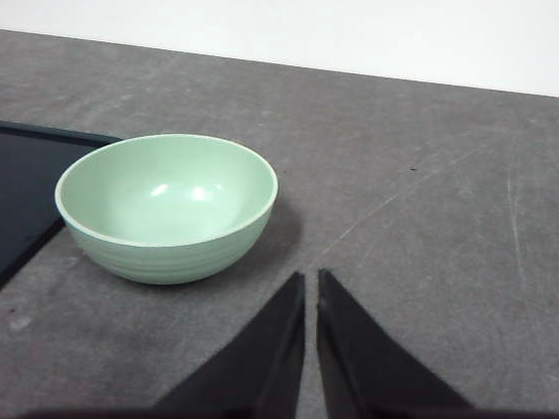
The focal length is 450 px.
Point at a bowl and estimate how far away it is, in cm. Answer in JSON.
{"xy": [164, 208], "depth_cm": 35.4}
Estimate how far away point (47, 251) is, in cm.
31.1
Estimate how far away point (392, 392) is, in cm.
7.0
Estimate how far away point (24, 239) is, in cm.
31.0
